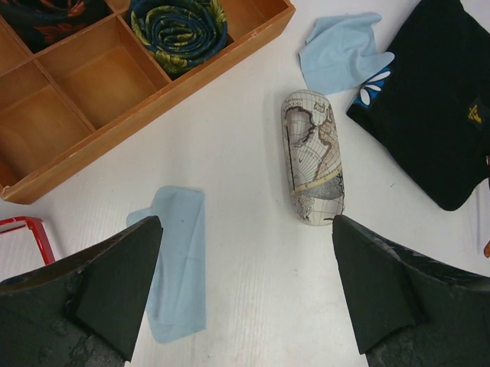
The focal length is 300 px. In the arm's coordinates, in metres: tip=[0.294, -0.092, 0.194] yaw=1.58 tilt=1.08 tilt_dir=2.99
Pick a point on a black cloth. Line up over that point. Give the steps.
Black cloth: at (429, 112)
Where the gripper would land: (200, 230)
Error right in the picture: about 0.302 m
Error up in the picture: about 0.155 m
Picture right, in the arm's axes = (cos(yaw), sin(yaw)) = (cos(1.58), sin(1.58)) = (-0.009, 1.000)
Picture up, in the arm's axes = (-sin(yaw), cos(yaw)) = (-1.000, -0.009)
Move = error right * picture right + error up * picture up = 0.302 * (-0.009, 1.000) + 0.155 * (-1.000, -0.009) = (-0.158, 0.301) m
New position = tip + move = (0.294, -0.092) + (-0.158, 0.301) = (0.136, 0.209) m
Length of the move = sqrt((-0.158)^2 + 0.301^2) = 0.340 m
Lined up before moving (within 0.02 m)? 0.340 >= 0.02, so no
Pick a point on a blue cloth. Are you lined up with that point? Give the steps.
Blue cloth: at (176, 305)
Where the gripper would land: (200, 230)
Error right in the picture: about -0.023 m
Error up in the picture: about -0.075 m
Picture right, in the arm's axes = (cos(yaw), sin(yaw)) = (cos(1.58), sin(1.58)) = (-0.009, 1.000)
Picture up, in the arm's axes = (-sin(yaw), cos(yaw)) = (-1.000, -0.009)
Move = error right * picture right + error up * picture up = -0.023 * (-0.009, 1.000) + (-0.075) * (-1.000, -0.009) = (0.075, -0.022) m
New position = tip + move = (0.294, -0.092) + (0.075, -0.022) = (0.369, -0.114) m
Length of the move = sqrt(0.075^2 + (-0.022)^2) = 0.078 m
Lined up (within 0.02 m)? 0.078 >= 0.02, so no
